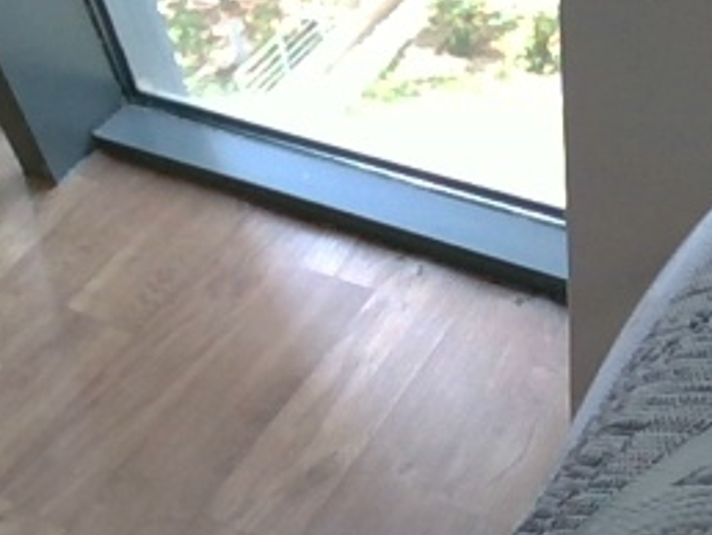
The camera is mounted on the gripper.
**how far away is the surface at (710, 379) from the surface at (31, 175)**
1479 mm.

**how far away is the surface at (75, 219) from the surface at (525, 235)**
584 mm.

**how far away is the surface at (103, 194) from the surface at (440, 450)**
632 mm.

**How far does the surface at (75, 219) lie from the point of view of this shot?**
1427 mm.

